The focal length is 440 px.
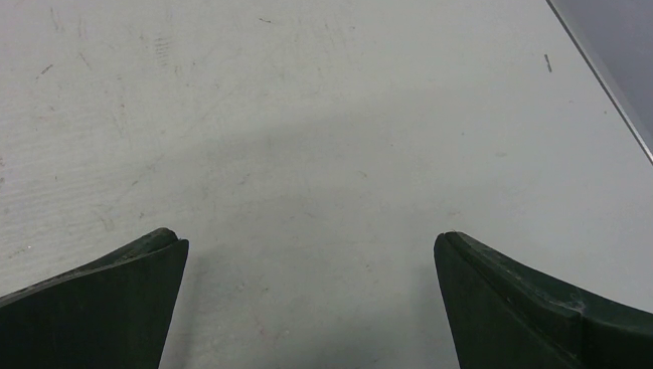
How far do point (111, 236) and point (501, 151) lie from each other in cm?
18.8

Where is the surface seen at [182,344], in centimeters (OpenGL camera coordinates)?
(-5.4, -6.0, -16.2)

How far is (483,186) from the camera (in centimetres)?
21.6

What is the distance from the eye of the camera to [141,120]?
19.5 cm

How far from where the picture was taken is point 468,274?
12.0 cm

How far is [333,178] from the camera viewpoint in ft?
0.662

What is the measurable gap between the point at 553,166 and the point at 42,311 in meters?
0.230

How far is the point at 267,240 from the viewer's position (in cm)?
18.4

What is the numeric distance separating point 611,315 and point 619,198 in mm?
187

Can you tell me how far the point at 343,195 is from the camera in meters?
0.199

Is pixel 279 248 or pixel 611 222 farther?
pixel 611 222

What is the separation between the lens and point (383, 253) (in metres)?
0.192

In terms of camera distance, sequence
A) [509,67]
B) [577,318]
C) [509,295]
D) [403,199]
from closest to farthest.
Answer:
1. [577,318]
2. [509,295]
3. [403,199]
4. [509,67]

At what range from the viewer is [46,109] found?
18.8 centimetres

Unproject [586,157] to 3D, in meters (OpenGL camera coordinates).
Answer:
(0.140, 0.015, -0.237)

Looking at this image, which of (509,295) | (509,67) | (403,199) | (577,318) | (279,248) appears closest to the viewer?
(577,318)

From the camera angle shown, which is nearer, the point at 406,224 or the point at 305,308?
the point at 305,308

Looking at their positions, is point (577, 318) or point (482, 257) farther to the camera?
point (482, 257)

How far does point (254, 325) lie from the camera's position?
0.170m

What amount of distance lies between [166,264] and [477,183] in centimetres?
15.0

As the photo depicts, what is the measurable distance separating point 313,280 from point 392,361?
0.045 metres

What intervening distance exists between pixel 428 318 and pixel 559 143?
12.6 cm

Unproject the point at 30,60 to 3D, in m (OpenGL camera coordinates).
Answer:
(-0.136, 0.057, -0.195)
